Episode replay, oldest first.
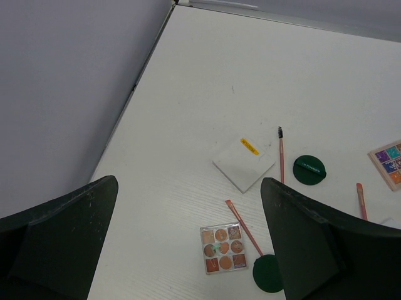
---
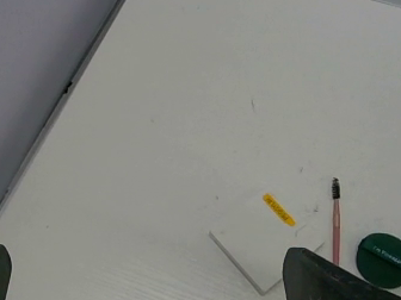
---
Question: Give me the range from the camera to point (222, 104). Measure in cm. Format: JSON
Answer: {"value_cm": 51.6}

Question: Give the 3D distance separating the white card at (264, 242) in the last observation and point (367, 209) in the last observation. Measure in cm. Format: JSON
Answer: {"value_cm": 10.8}

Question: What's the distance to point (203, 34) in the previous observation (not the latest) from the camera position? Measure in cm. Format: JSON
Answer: {"value_cm": 53.7}

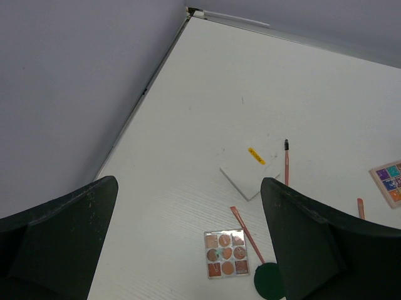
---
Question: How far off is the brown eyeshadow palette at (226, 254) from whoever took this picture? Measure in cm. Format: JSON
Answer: {"value_cm": 38.1}

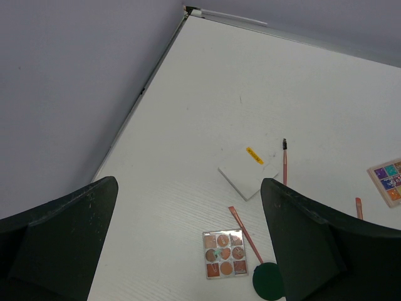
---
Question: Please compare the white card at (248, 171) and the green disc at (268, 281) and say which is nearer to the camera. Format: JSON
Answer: {"value": "green disc"}

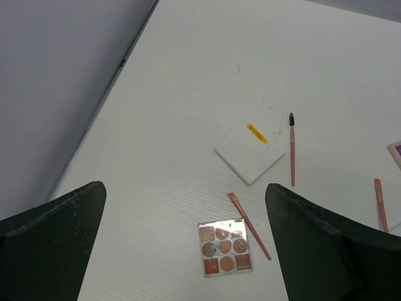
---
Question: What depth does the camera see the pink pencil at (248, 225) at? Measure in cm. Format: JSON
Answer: {"value_cm": 37.6}

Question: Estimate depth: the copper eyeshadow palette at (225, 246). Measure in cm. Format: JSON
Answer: {"value_cm": 36.3}

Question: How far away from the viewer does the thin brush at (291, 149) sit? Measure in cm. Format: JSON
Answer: {"value_cm": 41.7}

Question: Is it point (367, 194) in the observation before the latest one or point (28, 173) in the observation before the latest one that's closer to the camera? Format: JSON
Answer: {"value": "point (28, 173) in the observation before the latest one"}

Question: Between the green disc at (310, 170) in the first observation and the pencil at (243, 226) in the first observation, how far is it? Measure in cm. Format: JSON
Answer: {"value_cm": 14.4}

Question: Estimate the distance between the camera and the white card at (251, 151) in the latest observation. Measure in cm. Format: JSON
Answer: {"value_cm": 40.6}

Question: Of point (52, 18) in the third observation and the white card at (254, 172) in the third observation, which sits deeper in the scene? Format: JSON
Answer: {"value": "white card at (254, 172) in the third observation"}

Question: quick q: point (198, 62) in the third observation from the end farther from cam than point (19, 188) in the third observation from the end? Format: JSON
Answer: {"value": true}

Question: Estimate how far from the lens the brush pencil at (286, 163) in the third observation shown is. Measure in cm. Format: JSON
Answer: {"value_cm": 43.7}

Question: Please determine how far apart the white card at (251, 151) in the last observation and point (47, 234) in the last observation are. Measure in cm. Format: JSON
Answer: {"value_cm": 34.1}

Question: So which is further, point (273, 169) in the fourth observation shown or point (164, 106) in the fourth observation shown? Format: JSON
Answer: {"value": "point (164, 106) in the fourth observation shown"}

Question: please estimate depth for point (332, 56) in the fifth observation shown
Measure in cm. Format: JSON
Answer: {"value_cm": 47.8}

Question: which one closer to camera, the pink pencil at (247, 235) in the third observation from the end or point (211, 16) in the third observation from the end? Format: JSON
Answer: {"value": "pink pencil at (247, 235) in the third observation from the end"}

